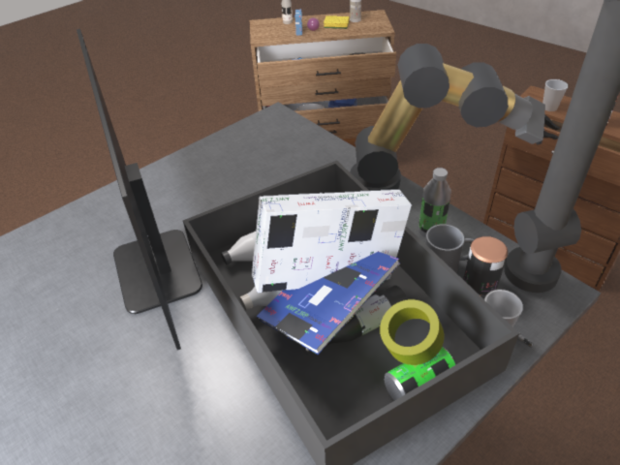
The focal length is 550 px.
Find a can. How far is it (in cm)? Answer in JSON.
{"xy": [485, 264], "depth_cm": 111.9}
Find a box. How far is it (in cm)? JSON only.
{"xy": [323, 234], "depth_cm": 102.8}
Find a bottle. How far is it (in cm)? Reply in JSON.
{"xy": [435, 201], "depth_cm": 123.3}
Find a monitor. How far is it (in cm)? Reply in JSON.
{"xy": [129, 255], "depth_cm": 129.9}
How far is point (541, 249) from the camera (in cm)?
110.0
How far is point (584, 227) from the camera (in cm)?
215.0
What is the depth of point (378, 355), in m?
1.086
